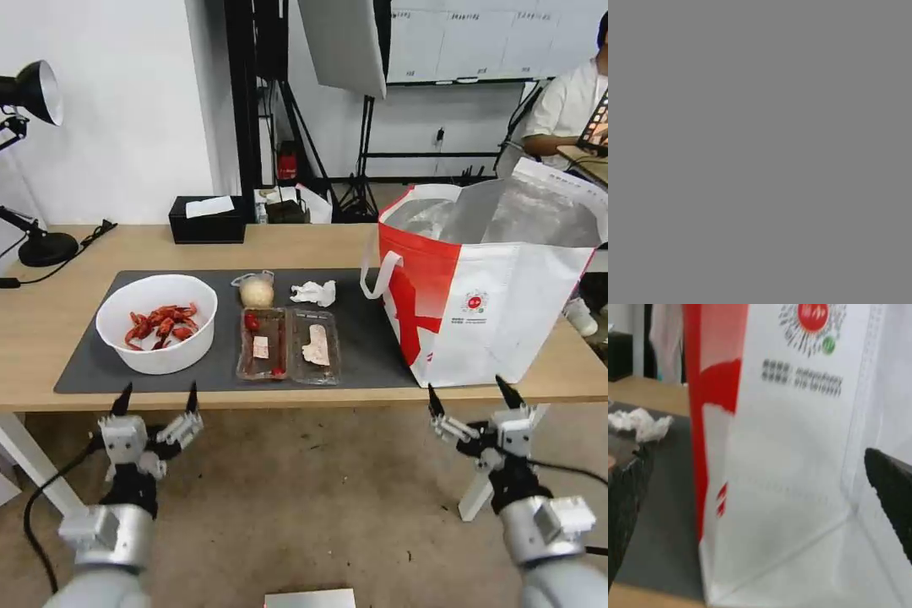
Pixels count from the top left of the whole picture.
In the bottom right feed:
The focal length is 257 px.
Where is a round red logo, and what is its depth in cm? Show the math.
Position in the image: (813, 311)
Edges: (798, 309), (828, 311)
Size in pixels = √((828 - 798)² + (311 - 309)²) = 30 px
True size ≈ 2.0 cm
Depth = focal length × true size / size in pixels = 257 × 2.0 / 30 = 17.1 cm
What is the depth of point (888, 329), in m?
0.169
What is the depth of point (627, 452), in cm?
41.7
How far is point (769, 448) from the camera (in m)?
0.196
